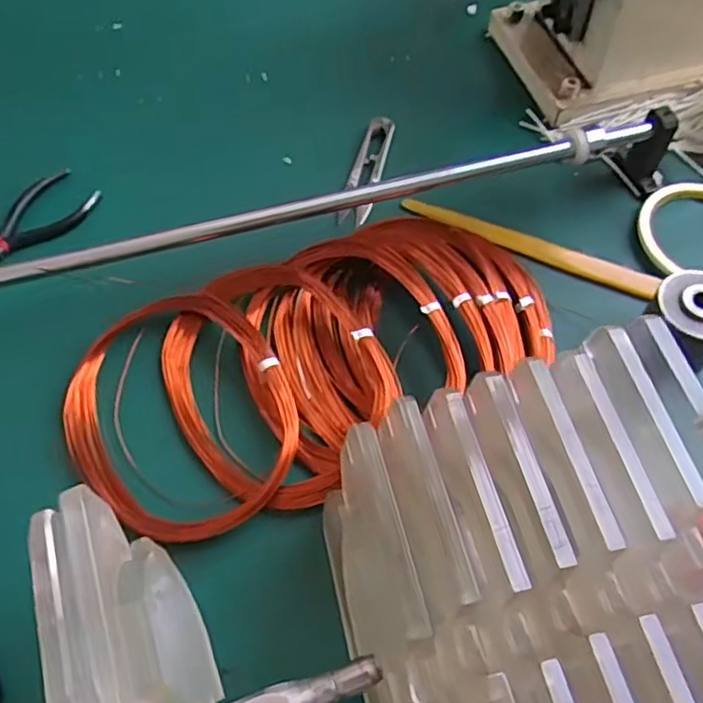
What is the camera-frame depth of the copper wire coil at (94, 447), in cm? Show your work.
Opposite edges: (181, 294), (179, 543)
True size across the line of sight ≈ 14.2 cm
Apparent size = √((181 − 179)² + (543 − 294)²) = 249 px
Focal length ≈ 670 px
Distance from the camera = focal length × true size / apparent size = 670 × 14.2 / 249 = 38.2 cm
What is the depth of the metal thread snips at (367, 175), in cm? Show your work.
Opposite edges: (387, 117), (354, 227)
True size across the line of sight ≈ 8.4 cm
Apparent size = √((387 − 354)² + (227 − 117)²) = 115 px
Distance from the camera = focal length × true size / apparent size = 670 × 8.4 / 115 = 48.9 cm
